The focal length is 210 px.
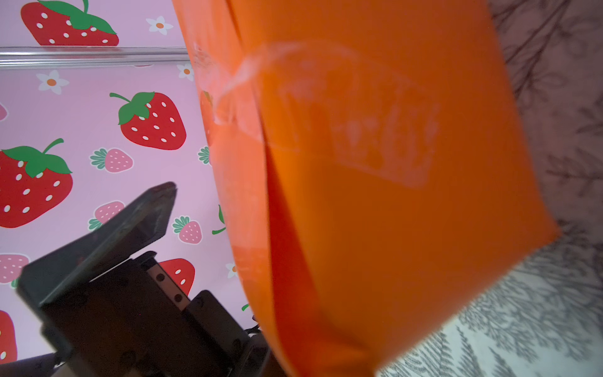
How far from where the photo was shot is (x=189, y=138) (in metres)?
0.695

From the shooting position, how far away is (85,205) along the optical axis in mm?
575

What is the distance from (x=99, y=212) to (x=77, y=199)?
0.194 ft

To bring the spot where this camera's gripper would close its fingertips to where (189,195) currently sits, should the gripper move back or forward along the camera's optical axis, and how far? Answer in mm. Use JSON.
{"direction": "forward", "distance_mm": 584}

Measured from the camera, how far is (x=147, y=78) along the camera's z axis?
2.181 ft

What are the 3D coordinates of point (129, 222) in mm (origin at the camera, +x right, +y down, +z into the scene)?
(-78, 17, 98)

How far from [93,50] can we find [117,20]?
0.425ft

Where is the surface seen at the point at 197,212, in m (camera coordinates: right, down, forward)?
(-0.325, 0.087, 0.682)

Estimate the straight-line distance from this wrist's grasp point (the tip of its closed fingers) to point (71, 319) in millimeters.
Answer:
117

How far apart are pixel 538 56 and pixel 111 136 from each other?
0.830 meters

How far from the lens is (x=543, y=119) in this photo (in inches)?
2.45

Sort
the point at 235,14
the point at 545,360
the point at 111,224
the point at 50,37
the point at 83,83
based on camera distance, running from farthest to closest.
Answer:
the point at 83,83, the point at 50,37, the point at 111,224, the point at 545,360, the point at 235,14

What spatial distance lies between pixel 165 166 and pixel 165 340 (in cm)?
63.6

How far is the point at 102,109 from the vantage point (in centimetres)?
61.1

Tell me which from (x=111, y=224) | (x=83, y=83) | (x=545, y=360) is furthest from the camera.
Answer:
(x=83, y=83)

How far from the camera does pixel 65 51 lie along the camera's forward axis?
569 millimetres

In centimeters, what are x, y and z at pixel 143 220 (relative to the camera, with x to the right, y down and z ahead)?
(-7.8, 1.7, 10.6)

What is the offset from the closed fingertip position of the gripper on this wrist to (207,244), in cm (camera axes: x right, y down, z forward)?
(-29.3, 13.5, 59.0)

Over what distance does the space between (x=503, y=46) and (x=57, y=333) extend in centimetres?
21.6

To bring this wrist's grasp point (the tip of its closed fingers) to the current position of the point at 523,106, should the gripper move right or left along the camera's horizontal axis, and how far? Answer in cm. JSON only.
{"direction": "right", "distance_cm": 7.1}

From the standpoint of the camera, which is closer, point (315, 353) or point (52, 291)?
point (315, 353)

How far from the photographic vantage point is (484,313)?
0.295 ft

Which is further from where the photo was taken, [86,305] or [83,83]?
[83,83]

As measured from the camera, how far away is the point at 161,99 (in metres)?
0.675

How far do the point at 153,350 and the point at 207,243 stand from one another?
1.972 feet

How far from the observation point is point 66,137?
57.3 centimetres
